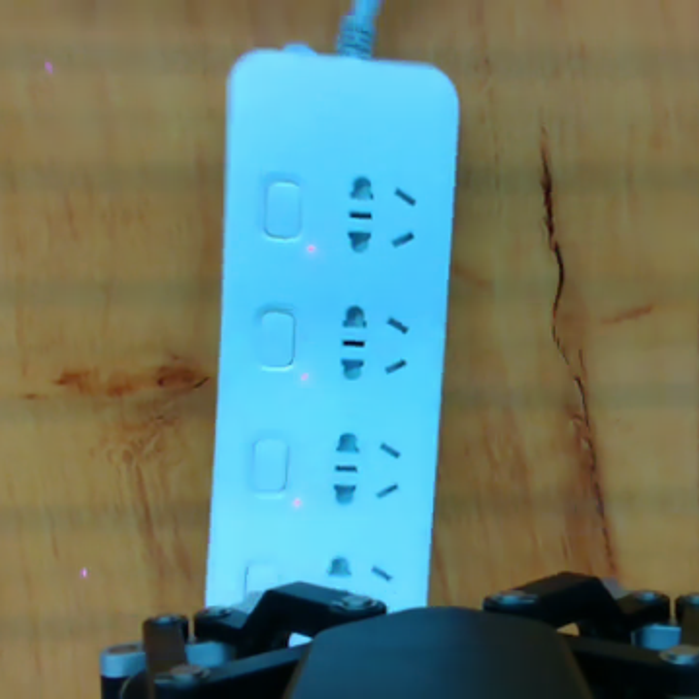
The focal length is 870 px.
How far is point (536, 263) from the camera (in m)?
0.35
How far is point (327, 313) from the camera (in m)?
0.28
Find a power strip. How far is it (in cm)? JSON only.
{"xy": [362, 488], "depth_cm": 28.7}
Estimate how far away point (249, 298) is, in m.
0.28
